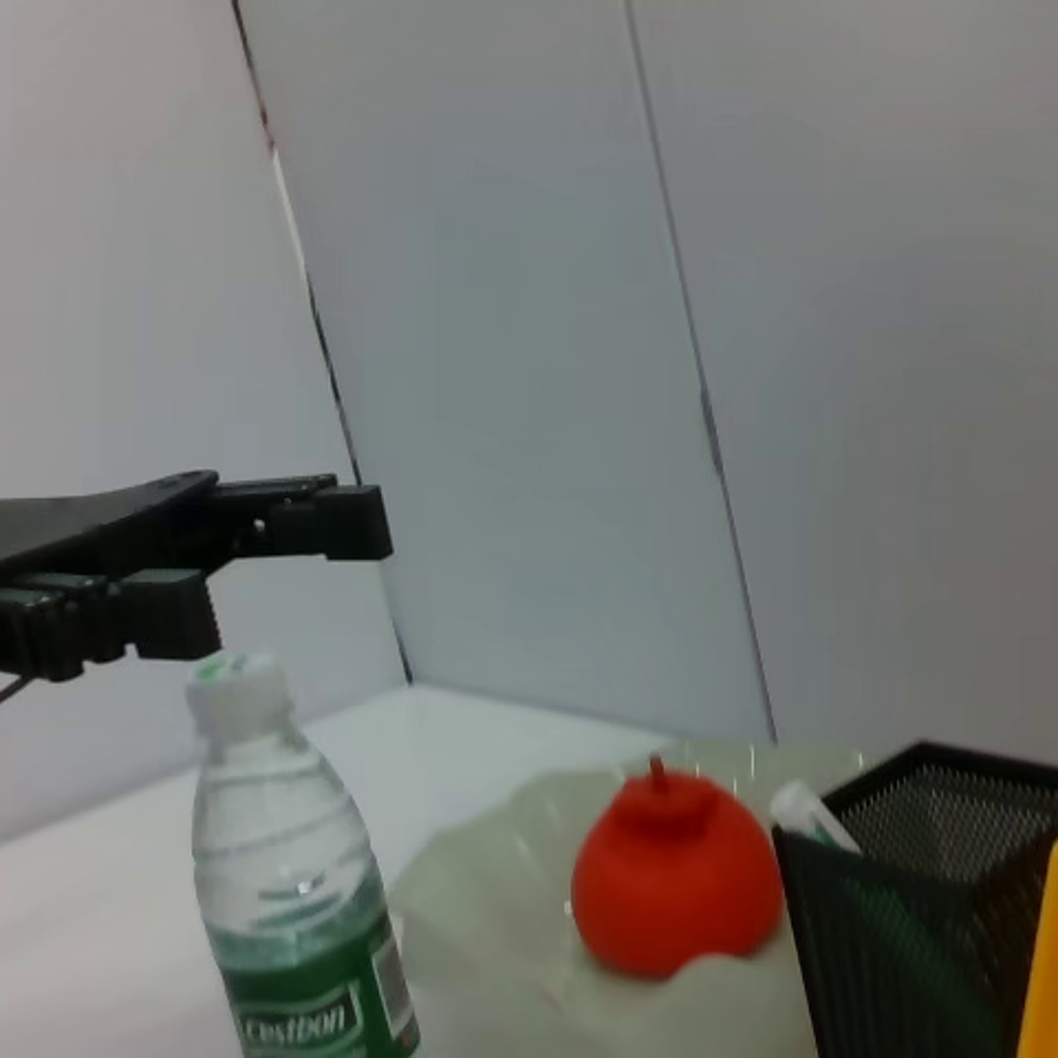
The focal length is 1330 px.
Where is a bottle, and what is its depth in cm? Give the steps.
Position in the image: (294, 909)
Endpoints: (197, 885), (368, 842)
Apparent size = sqrt((368 - 197)**2 + (885 - 842)**2) = 176 px
True size ~ 5.7 cm
Distance = focal length * true size / apparent size = 1330 * 5.7 / 176 = 43.1 cm
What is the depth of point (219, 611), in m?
0.974
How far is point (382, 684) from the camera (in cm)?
105.3
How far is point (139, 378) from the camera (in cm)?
93.5
